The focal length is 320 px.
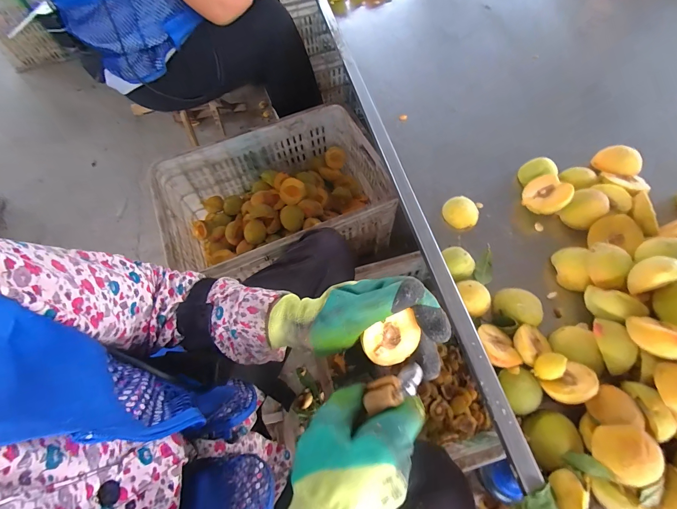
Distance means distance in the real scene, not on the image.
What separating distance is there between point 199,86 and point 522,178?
2.578 feet

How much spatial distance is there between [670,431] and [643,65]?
0.82 meters

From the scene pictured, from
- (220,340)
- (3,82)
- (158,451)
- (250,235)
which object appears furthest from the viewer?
(3,82)

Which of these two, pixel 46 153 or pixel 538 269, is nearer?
pixel 538 269

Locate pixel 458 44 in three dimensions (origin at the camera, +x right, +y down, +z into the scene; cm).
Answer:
(27.2, -47.5, 72.0)

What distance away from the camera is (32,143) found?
124.8cm

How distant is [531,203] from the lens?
0.51 m

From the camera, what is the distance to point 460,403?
2.022 feet

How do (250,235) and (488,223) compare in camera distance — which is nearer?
(488,223)

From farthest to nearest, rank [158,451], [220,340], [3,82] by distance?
[3,82]
[220,340]
[158,451]

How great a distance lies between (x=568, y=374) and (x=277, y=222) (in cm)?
66.2

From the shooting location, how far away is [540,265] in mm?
485

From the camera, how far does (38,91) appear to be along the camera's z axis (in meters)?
1.35

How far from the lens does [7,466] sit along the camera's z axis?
0.16 m

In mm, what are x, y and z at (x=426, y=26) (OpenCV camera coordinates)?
(211, -544, 757)

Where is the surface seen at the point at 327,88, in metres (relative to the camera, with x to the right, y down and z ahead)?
(-0.040, -0.572, 1.092)

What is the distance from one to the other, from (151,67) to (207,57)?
0.14 metres

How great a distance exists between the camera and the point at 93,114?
4.172 ft

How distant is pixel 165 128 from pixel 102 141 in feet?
0.77

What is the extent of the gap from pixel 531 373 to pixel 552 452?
3.26 inches

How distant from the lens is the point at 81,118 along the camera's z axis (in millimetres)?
1271

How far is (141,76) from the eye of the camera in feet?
2.53
